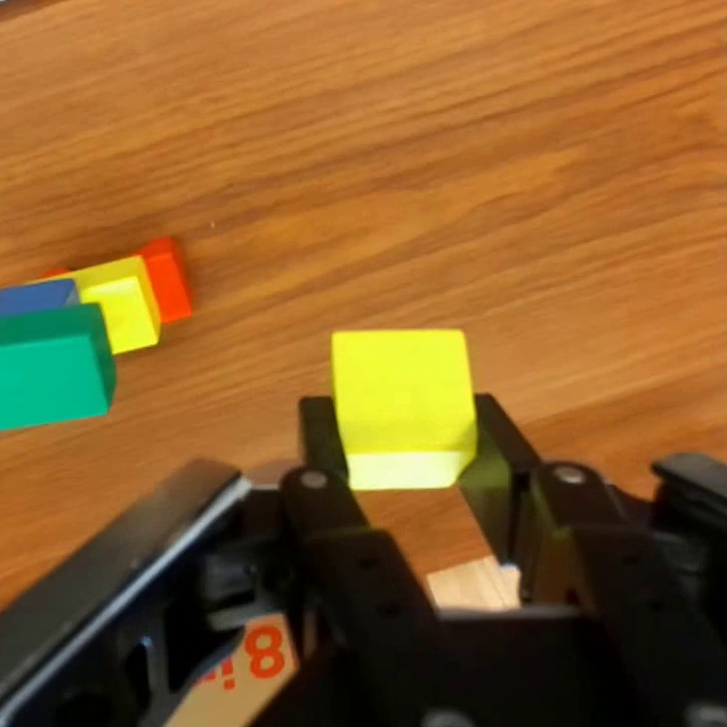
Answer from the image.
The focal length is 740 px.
Input: Hit the green block near [10, 372] from its right side, as seen in the image: would it move toward the picture's middle?
A. no B. yes
Output: A.
Input: Would it be a mistake to say the blue block near [55, 294] is farther from the camera than the yellow block near [400, 370]?
A. no B. yes
Output: A.
Input: Counting the green block near [10, 372] and the yellow block near [400, 370], how many lie further left in the image than the yellow block near [400, 370]: one or none?
A. one B. none
Output: A.
Input: Which border of the frame, left or right, lies furthest from the blue block near [55, 294]?
A. right B. left
Output: A.
Input: Coming at the yellow block near [400, 370] from the same side as the blue block near [55, 294]: is that the left or right in the camera image?
A. left B. right
Output: A.
